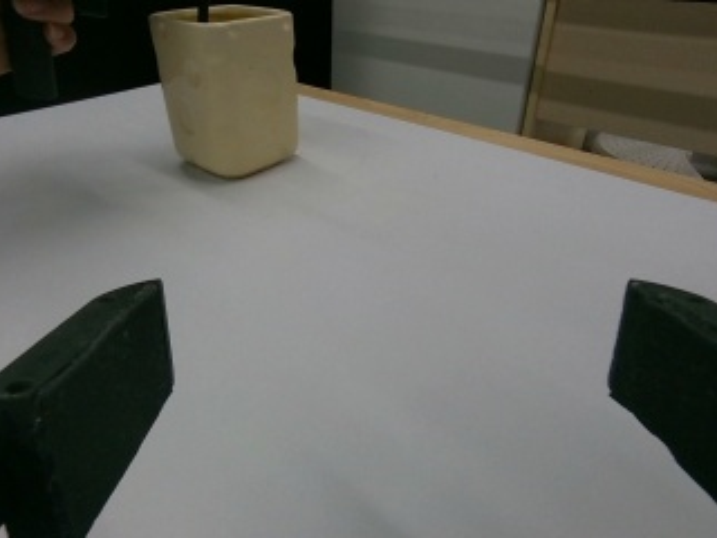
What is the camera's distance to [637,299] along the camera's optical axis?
0.09 meters

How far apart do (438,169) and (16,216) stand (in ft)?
1.01

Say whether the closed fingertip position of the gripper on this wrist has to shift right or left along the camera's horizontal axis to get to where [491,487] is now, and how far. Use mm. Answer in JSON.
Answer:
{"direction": "right", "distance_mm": 40}

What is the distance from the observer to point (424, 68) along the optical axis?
1.58m

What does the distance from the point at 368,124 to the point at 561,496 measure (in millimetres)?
394

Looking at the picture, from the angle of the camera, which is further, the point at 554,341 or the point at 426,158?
the point at 426,158

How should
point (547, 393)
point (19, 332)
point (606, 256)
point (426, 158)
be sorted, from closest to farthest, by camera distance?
1. point (547, 393)
2. point (19, 332)
3. point (606, 256)
4. point (426, 158)

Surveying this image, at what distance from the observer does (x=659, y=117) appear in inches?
49.51

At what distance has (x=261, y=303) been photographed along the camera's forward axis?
9.78 inches

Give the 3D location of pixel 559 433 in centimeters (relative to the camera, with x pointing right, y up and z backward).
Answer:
(7.6, -6.3, -18.6)

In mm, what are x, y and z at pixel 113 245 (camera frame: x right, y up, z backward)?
(-150, 14, -293)

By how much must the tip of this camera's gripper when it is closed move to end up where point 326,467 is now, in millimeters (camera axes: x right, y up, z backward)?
(-18, -62, -60)

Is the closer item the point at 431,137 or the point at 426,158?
the point at 426,158

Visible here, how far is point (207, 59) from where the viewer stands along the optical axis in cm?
31.7

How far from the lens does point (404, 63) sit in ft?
5.31

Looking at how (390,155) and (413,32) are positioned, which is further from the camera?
(413,32)

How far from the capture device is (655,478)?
0.562ft

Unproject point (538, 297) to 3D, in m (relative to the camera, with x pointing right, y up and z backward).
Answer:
(0.094, -0.015, -0.256)

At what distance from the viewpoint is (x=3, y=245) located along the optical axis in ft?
0.95

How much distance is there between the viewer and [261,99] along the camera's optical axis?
1.151ft

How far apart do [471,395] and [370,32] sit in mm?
1675

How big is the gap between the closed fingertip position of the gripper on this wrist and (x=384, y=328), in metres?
0.12

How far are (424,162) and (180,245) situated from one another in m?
0.21

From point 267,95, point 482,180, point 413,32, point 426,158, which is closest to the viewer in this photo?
point 267,95

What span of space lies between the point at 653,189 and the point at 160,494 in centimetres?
37.5

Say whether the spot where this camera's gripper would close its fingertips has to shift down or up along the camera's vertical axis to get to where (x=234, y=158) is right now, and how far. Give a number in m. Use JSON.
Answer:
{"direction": "up", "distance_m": 0.091}

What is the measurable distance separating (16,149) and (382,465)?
44.1 cm
